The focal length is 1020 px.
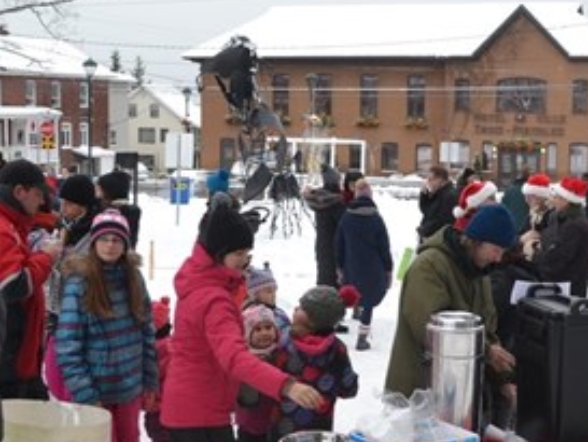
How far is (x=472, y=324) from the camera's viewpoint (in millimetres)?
4111

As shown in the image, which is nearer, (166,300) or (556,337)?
(556,337)

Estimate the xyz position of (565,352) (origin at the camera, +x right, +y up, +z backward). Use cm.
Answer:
(111, -54, -408)

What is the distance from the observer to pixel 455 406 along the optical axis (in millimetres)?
4111

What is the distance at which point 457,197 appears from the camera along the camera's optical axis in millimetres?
10592

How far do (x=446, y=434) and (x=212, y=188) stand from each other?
38.7ft

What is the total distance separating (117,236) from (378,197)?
2863 cm

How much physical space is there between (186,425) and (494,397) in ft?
4.68

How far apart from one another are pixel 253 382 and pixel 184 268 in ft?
2.23

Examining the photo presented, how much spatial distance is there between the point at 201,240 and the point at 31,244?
174cm

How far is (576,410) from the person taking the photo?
4163 mm

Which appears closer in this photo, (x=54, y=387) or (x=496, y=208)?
(x=496, y=208)

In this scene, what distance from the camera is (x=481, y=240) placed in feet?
14.5

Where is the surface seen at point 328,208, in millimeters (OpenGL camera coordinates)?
(392, 145, -11413)

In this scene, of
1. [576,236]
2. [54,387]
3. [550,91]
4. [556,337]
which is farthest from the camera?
[550,91]

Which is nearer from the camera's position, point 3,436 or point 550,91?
point 3,436

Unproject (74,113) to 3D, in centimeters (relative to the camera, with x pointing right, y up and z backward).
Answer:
(-1496, 740, -7149)

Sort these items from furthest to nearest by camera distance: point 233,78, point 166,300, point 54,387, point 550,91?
point 550,91 → point 233,78 → point 166,300 → point 54,387

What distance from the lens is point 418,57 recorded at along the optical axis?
176 ft

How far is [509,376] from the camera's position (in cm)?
468

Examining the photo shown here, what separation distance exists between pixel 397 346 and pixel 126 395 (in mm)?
1525

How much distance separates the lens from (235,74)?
17.5m

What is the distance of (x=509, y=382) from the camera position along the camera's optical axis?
15.4 ft
